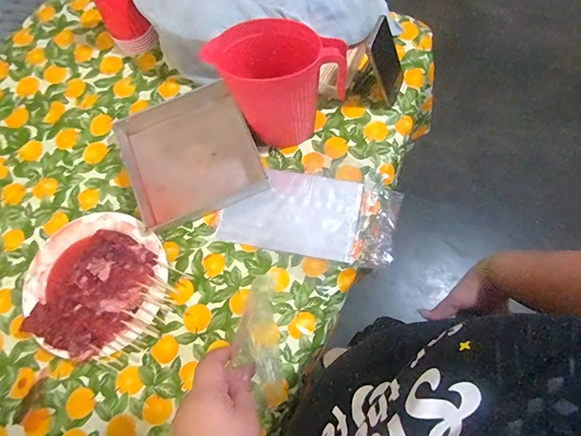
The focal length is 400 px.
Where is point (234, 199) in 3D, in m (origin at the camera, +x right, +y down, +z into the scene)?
(-0.105, -0.035, 0.763)

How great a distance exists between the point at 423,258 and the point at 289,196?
2.633ft

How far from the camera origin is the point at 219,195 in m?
0.770

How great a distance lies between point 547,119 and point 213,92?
1024 mm

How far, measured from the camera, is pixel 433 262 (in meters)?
1.364

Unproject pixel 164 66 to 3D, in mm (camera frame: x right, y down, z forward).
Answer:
(-268, -323, 870)

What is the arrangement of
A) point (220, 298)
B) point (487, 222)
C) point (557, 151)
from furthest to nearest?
point (487, 222) > point (557, 151) > point (220, 298)

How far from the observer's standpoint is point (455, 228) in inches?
54.35

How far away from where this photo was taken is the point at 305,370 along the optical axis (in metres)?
0.672

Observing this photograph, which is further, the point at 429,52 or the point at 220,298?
the point at 429,52

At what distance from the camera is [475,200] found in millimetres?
1398

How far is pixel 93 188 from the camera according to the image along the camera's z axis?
2.610ft

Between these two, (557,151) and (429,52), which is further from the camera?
(557,151)

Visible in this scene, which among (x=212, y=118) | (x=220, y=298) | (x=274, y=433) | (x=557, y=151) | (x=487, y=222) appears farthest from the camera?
(x=487, y=222)

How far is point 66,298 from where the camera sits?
0.693 metres

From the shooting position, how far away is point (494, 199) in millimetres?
1383

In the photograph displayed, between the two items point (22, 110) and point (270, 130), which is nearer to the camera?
point (270, 130)

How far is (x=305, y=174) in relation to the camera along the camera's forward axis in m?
0.756

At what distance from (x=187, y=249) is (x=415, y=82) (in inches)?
22.07

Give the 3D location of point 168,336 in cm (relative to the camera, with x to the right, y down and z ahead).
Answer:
(-20.5, 20.1, 69.0)

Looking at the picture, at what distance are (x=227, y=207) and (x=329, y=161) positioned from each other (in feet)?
0.703

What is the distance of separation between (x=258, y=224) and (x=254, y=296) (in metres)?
0.132

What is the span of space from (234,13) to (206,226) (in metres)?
0.386
